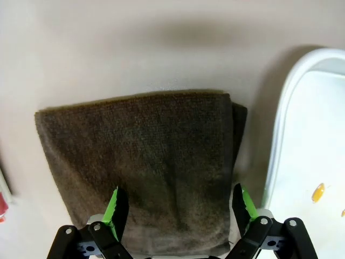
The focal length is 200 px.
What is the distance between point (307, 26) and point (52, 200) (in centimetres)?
28.7

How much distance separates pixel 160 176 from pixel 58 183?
10.2cm

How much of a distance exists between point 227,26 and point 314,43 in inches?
2.79

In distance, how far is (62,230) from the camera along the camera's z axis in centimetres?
8.4

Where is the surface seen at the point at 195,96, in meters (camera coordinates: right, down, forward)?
(0.014, -0.023, 0.122)

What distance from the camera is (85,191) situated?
0.157 metres

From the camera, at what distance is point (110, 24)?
0.119m

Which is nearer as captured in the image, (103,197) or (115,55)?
(115,55)

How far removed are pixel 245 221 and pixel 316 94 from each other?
0.106m

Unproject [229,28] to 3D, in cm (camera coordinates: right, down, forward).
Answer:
(3.8, -6.9, 11.5)

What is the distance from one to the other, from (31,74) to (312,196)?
0.281 meters

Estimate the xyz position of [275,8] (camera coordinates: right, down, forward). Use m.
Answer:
(0.073, -0.088, 0.105)

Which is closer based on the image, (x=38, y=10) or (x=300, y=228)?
(x=300, y=228)

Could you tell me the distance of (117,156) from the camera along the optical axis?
142 mm

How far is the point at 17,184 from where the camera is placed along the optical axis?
0.179m

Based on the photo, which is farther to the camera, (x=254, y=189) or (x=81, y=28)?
(x=254, y=189)

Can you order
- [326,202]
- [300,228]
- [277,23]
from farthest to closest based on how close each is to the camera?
[326,202] → [277,23] → [300,228]

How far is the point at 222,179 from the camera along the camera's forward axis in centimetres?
13.9

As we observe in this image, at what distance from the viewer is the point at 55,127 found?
0.140m

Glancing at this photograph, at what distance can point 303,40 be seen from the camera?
11.0cm

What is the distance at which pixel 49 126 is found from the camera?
141 mm

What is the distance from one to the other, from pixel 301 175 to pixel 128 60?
168mm

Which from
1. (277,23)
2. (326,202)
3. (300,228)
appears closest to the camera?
(300,228)
